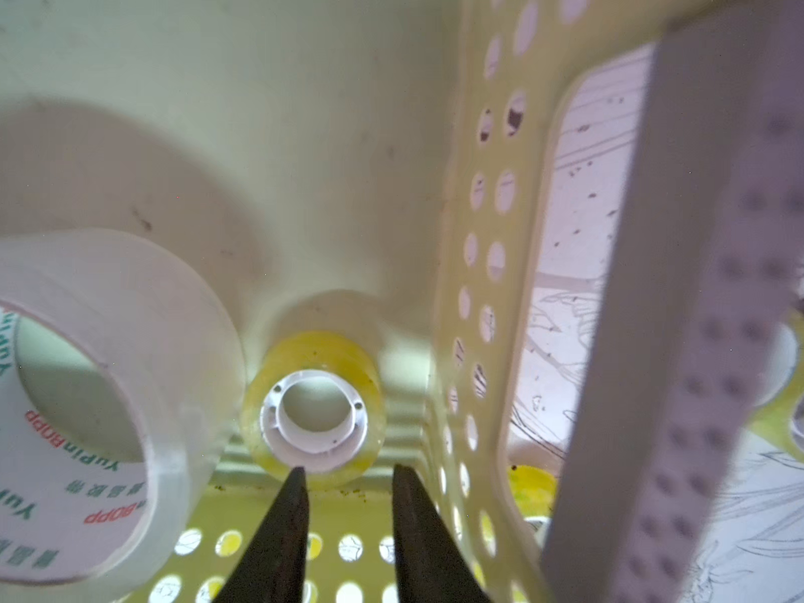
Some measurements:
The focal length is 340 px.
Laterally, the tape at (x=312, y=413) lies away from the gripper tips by 1.6 centimeters to the left.
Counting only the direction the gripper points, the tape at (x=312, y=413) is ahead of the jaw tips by 3.8 centimeters.
